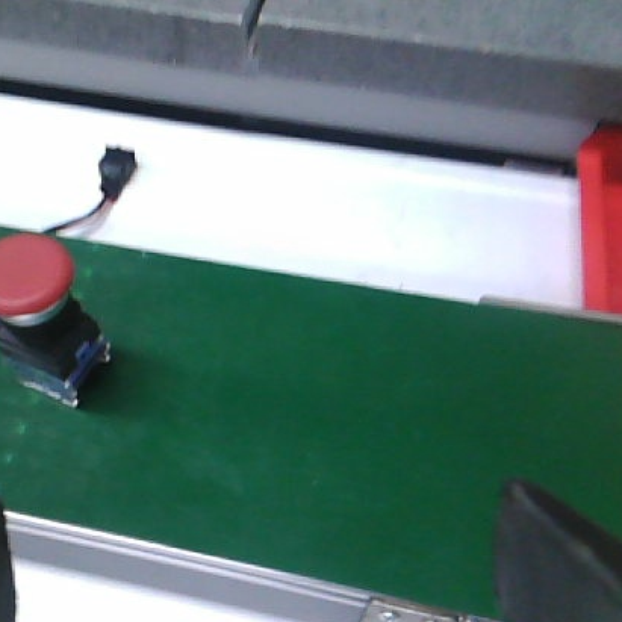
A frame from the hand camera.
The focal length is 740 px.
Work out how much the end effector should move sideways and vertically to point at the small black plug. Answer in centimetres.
left: 9.1, up: 0.8
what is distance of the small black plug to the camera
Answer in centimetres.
49.7
